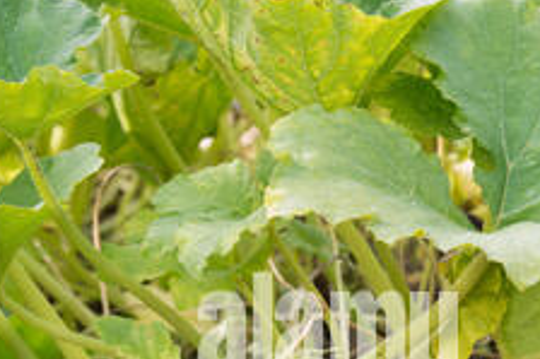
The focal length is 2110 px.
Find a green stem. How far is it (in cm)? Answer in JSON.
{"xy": [102, 259], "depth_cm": 179.6}
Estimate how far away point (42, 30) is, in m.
1.718
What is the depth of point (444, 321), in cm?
165.1
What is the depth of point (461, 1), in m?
1.585
